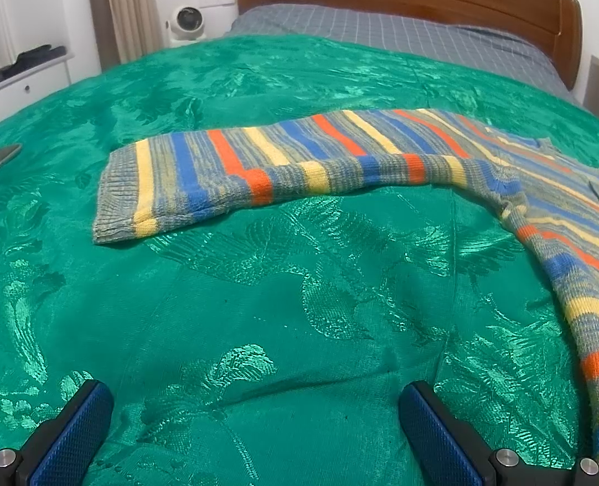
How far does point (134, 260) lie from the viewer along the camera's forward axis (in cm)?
13.3

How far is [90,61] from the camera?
5.222 ft

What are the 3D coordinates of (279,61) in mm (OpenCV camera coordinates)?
(-24, -297, 503)

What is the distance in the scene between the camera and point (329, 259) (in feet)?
0.443

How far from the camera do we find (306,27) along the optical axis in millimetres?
1154

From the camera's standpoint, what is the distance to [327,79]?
39.6 centimetres

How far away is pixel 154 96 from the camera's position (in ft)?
1.098

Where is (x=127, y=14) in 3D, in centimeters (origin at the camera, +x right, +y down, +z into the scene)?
(-96.3, -144.9, 155.2)

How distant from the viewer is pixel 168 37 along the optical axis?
5.476 feet

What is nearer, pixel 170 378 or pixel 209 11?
pixel 170 378

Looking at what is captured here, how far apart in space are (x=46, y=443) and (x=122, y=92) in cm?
43.1

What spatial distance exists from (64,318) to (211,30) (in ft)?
7.018

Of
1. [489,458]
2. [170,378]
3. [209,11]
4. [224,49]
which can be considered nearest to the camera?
[489,458]

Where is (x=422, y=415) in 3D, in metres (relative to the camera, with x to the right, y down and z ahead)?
(0.035, 0.046, 0.082)

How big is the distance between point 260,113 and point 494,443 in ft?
0.880

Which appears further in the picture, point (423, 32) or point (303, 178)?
point (423, 32)

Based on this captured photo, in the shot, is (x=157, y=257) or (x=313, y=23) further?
(x=313, y=23)

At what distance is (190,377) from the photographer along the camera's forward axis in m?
0.097

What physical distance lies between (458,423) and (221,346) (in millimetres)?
76

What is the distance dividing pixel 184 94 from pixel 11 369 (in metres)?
0.318

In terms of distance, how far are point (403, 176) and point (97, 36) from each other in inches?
88.77

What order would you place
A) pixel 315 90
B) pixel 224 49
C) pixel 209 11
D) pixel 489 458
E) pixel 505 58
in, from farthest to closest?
1. pixel 209 11
2. pixel 505 58
3. pixel 224 49
4. pixel 315 90
5. pixel 489 458

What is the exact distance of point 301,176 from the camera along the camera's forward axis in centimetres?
15.9
